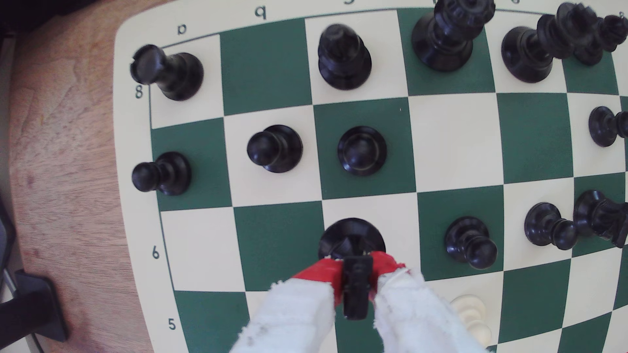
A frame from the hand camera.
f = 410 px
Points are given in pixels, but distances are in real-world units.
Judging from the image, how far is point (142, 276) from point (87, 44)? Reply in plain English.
From point (142, 276) to point (87, 44) it is 0.126 m.
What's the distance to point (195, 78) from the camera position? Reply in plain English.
The estimated depth of point (195, 78) from the camera is 0.153 m.
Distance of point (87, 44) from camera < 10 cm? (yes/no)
no
